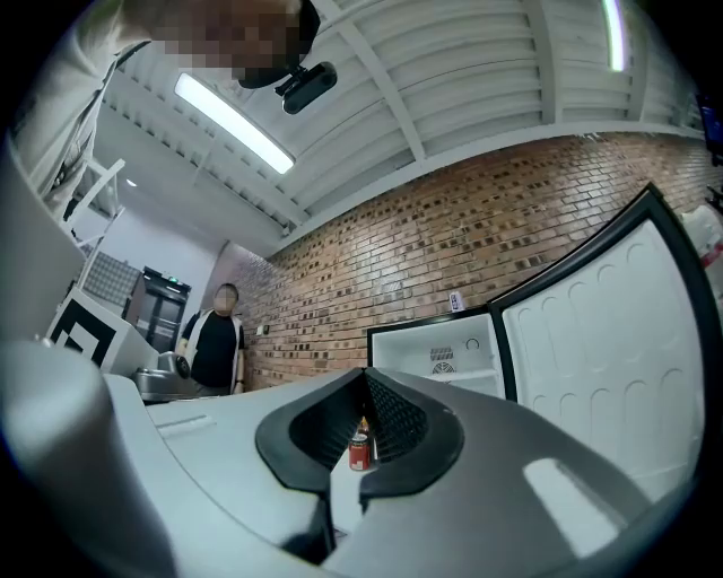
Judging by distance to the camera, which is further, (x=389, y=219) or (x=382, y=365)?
(x=389, y=219)

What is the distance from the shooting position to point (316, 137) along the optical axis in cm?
126.2

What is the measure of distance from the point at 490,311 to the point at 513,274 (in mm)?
516

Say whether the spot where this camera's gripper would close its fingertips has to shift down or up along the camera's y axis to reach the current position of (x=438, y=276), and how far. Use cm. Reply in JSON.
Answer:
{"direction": "up", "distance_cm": 10.6}

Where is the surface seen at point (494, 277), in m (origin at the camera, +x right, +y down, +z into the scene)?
(0.629, -0.042, 0.705)

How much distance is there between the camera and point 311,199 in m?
1.932

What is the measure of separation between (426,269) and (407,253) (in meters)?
0.175

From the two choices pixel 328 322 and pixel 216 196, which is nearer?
pixel 328 322

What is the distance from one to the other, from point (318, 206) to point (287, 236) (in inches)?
22.80

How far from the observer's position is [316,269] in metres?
1.471

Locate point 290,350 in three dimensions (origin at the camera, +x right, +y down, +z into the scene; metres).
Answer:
(-0.602, 0.530, 1.276)

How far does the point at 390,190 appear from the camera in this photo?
4.405ft

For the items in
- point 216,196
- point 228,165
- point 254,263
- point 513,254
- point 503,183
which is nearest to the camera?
point 513,254

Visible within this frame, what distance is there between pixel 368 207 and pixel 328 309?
94.0 cm

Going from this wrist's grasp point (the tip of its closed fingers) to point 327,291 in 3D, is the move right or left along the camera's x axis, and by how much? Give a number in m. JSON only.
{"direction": "left", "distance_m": 0.281}

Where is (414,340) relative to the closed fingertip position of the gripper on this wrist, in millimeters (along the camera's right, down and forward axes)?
(190, 148, 489)

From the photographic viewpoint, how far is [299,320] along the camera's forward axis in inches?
53.05

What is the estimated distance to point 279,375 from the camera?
1.246m

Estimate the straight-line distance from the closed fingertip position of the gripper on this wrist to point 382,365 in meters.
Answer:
0.508

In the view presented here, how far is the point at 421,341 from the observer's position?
23.92 inches

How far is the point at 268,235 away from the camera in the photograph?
2072 mm

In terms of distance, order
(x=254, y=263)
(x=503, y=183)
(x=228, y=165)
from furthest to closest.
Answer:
(x=254, y=263)
(x=228, y=165)
(x=503, y=183)

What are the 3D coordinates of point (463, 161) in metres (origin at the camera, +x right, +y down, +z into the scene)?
(0.773, -0.967, 1.035)

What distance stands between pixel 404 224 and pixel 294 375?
1384mm

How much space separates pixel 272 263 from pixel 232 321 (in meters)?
1.029

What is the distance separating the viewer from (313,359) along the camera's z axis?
1116 mm

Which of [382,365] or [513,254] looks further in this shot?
[513,254]
